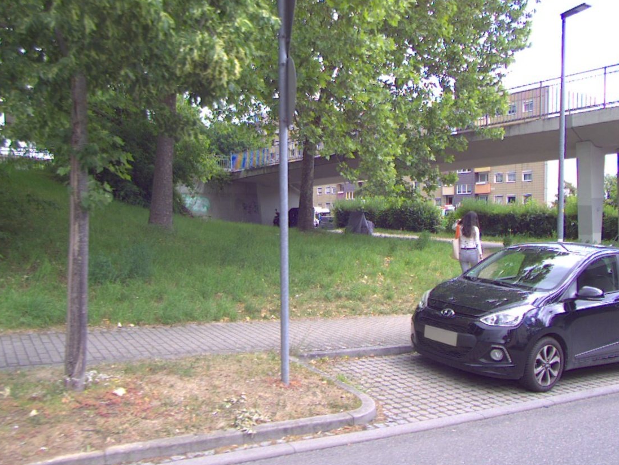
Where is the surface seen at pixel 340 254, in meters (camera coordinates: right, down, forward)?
(0.65, 0.46, 12.08)

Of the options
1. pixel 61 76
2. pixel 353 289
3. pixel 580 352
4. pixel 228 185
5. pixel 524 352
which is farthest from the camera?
pixel 228 185

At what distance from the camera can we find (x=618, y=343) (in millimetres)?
6672

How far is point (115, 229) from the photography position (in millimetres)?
12778

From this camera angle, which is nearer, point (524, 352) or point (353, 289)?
point (524, 352)

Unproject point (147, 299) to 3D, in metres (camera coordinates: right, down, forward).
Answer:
(-2.38, 0.95, 8.00)

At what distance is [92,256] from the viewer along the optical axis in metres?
9.06

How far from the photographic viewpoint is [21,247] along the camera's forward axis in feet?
34.2

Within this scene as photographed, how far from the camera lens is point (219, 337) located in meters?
6.68

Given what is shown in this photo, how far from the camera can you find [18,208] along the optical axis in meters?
11.2

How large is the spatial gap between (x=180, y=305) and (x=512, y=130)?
49.2ft

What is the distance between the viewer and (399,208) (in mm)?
32631

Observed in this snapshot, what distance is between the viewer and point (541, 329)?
6054 millimetres

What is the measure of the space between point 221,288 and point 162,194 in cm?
589

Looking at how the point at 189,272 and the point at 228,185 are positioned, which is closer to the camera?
the point at 189,272

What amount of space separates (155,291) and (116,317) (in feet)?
4.24

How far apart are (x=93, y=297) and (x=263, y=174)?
24413 millimetres

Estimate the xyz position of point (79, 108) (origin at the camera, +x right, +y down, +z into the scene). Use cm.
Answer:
(-184, -95, 436)

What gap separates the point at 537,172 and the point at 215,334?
6652cm

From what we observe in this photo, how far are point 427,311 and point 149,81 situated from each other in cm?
391

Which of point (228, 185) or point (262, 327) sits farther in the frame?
point (228, 185)

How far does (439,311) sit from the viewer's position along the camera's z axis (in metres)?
6.17

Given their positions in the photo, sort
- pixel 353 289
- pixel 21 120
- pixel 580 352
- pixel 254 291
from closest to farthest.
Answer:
1. pixel 21 120
2. pixel 580 352
3. pixel 254 291
4. pixel 353 289
